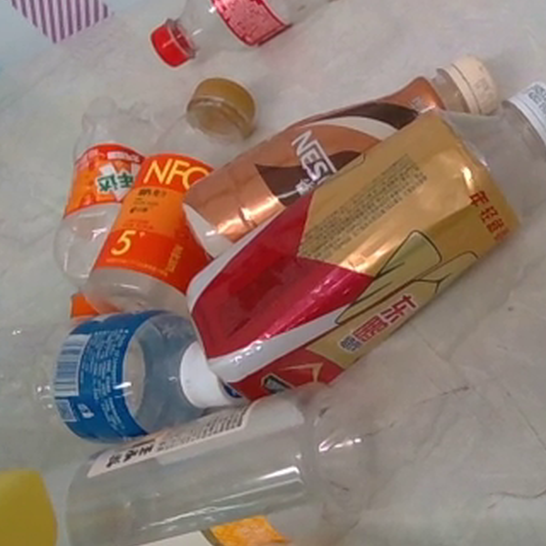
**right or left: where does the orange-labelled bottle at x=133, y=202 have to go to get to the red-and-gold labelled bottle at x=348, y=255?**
Right.

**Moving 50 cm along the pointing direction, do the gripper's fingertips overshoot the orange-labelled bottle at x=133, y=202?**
Yes.

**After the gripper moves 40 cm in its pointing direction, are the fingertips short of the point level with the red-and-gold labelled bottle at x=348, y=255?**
No.

